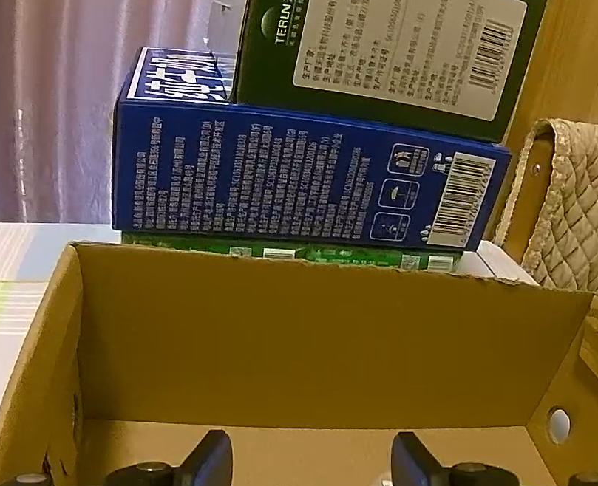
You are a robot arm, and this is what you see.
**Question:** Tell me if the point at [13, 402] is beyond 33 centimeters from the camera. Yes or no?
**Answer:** No

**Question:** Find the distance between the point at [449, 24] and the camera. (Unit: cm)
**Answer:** 33.7

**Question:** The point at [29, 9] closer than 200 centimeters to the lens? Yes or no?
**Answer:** Yes

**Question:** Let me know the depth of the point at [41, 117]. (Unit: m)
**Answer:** 1.229

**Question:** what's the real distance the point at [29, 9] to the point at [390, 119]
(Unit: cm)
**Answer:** 109.6

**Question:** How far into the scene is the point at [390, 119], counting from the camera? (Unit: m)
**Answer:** 0.366

